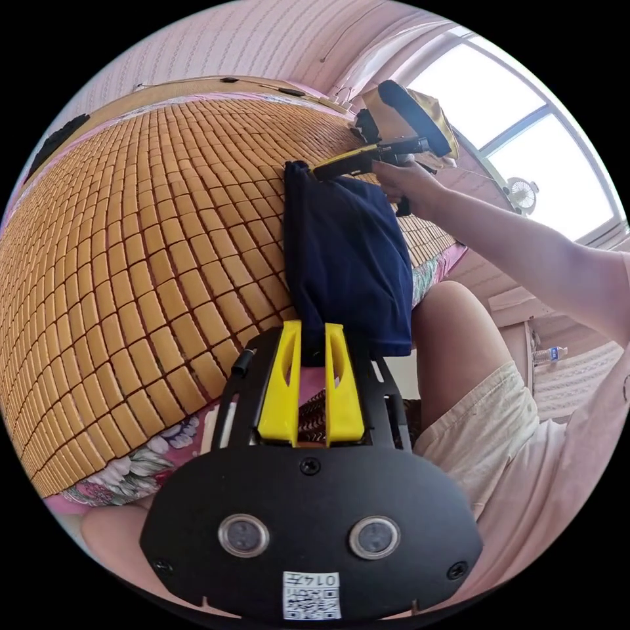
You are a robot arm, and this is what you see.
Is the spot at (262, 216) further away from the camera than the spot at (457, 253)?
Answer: nope
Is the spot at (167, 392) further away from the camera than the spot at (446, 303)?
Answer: nope
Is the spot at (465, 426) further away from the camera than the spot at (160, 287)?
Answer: yep
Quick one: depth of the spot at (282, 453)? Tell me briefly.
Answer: About 4.9 centimeters.
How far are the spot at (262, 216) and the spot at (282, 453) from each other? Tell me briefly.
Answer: roughly 28.0 centimeters
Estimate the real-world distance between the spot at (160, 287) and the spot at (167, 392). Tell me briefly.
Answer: It comes to 10.8 centimeters.
